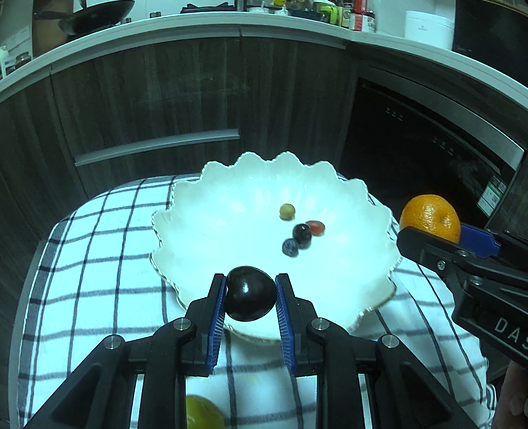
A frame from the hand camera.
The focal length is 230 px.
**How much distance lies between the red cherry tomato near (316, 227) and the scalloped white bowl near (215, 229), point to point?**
~13.6 centimetres.

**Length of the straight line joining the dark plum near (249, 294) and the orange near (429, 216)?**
~11.5 centimetres.

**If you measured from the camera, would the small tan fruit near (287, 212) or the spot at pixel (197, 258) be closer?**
The spot at pixel (197, 258).

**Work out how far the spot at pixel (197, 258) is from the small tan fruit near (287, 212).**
~13.9 centimetres.

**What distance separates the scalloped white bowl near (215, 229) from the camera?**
~31.3 centimetres.

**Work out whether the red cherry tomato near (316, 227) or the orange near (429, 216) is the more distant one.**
The red cherry tomato.

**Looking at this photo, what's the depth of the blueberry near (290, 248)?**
~28.4 centimetres.

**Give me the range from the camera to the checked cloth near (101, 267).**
~25.1 centimetres.

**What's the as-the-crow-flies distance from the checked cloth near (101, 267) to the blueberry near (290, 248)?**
~25.2 centimetres.

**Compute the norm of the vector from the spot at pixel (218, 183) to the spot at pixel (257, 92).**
~47.1 centimetres.

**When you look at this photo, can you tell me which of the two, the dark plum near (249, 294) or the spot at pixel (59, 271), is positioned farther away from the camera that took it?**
The spot at pixel (59, 271).

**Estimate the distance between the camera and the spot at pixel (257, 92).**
~65.8 centimetres.

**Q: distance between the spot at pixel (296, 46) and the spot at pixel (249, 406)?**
~81.7 centimetres.

